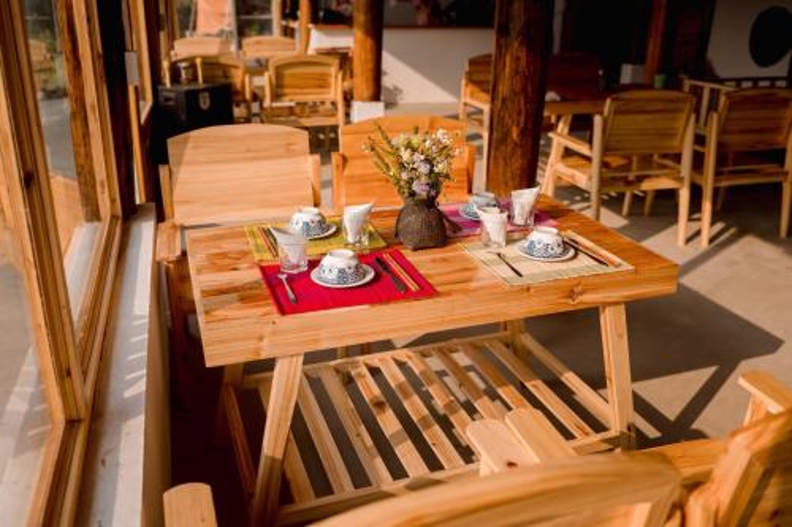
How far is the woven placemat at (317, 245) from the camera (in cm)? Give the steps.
Edges: (249, 244), (384, 239)
True size across the line of sight: about 36.4 cm
Size in pixels = sqrt((384 - 249)^2 + (244 - 239)^2) = 135 px
Focal length: about 700 px
Distance = focal length * true size / size in pixels = 700 * 36.4 / 135 = 188.7 cm
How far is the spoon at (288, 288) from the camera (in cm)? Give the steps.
Edges: (281, 272), (295, 303)
True size across the line of sight: about 7.8 cm
Size in pixels = sqrt((295 - 281)^2 + (303 - 272)^2) = 34 px
Distance = focal length * true size / size in pixels = 700 * 7.8 / 34 = 160.6 cm
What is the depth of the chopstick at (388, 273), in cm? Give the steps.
Edges: (376, 257), (405, 292)
True size across the line of sight: about 11.1 cm
Size in pixels = sqrt((405 - 376)^2 + (292 - 257)^2) = 45 px
Distance = focal length * true size / size in pixels = 700 * 11.1 / 45 = 172.7 cm
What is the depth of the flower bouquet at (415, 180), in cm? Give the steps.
Edges: (415, 128), (414, 250)
True size across the line of sight: about 31.6 cm
Size in pixels = sqrt((415 - 414)^2 + (250 - 128)^2) = 122 px
Distance = focal length * true size / size in pixels = 700 * 31.6 / 122 = 181.3 cm
